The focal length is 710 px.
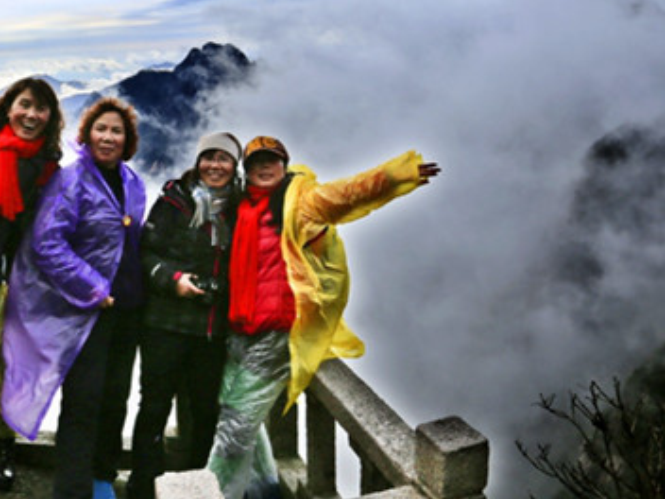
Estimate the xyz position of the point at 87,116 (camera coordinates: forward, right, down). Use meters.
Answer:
(4.09, -1.49, -0.80)

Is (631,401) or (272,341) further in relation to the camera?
(631,401)

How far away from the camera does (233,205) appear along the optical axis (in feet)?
14.5

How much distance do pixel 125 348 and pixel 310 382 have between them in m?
1.19

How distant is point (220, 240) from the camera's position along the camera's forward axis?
14.1ft

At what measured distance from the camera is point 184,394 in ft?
15.4

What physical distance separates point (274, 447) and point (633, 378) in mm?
61264

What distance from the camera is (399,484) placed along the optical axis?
3858 mm

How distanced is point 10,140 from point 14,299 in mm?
983

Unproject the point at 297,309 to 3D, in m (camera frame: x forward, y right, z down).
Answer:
(4.34, -0.23, 0.34)

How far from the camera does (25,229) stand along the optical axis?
13.6 feet

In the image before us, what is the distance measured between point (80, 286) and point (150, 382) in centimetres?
78

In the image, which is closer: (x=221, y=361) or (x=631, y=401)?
(x=221, y=361)

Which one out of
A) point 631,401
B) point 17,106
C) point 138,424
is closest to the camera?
point 17,106

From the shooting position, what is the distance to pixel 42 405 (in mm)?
4201

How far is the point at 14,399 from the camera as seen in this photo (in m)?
4.24

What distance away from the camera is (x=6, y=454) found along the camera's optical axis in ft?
15.1

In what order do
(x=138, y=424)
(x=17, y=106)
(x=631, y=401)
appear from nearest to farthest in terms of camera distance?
(x=17, y=106), (x=138, y=424), (x=631, y=401)

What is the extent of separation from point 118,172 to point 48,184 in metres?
0.43

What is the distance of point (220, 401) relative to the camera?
4.60 meters

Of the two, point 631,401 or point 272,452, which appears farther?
point 631,401

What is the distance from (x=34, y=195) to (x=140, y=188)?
636mm

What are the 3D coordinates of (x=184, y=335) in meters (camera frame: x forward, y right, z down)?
(4.32, -0.92, 0.51)
